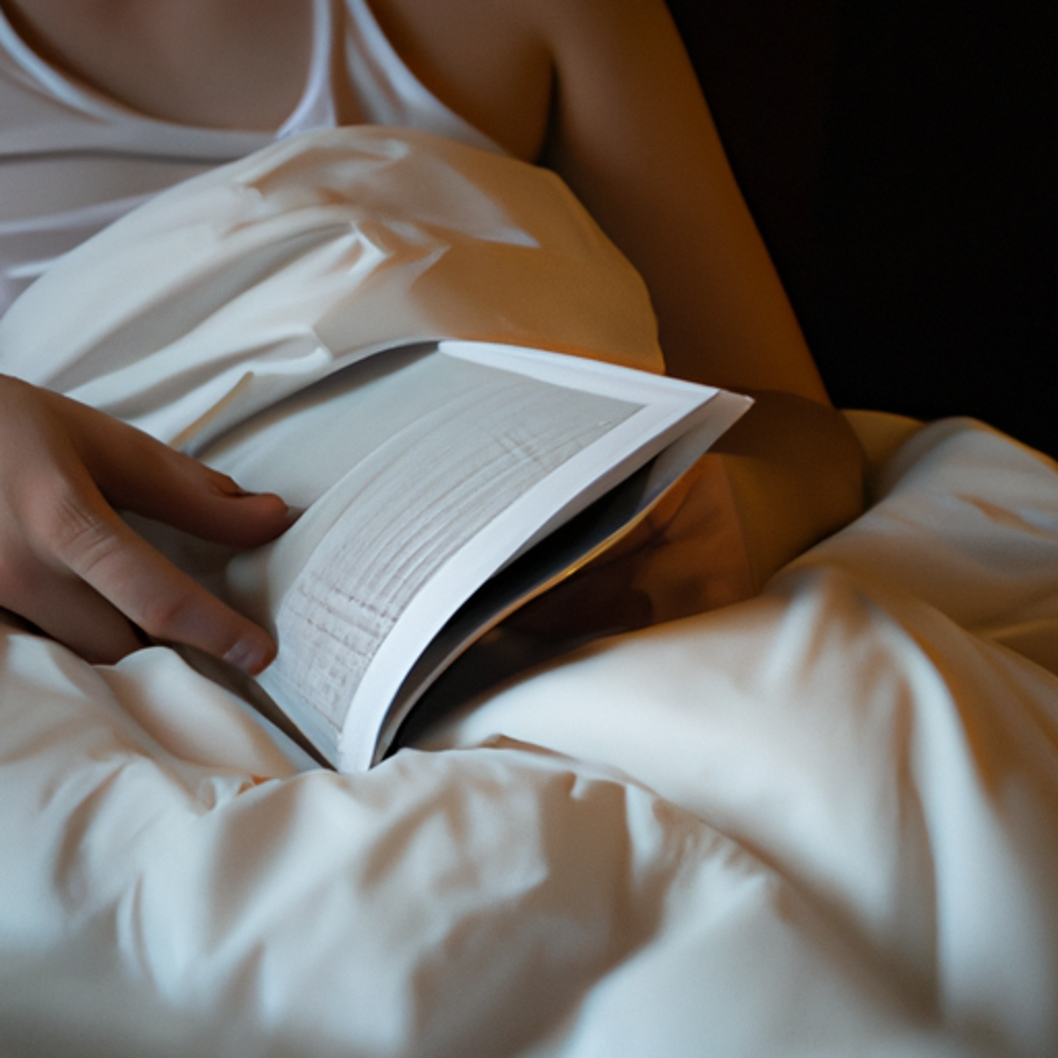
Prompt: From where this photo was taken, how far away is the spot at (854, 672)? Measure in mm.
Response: 496 mm.

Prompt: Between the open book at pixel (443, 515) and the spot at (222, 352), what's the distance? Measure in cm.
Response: 18.3 cm.

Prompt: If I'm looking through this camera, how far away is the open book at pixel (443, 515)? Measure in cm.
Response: 52.7 cm.

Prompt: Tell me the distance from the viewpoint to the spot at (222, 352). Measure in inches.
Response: 25.9 in.

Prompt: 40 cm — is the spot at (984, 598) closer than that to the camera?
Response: Nope.

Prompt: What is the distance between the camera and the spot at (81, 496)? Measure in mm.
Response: 555 mm.

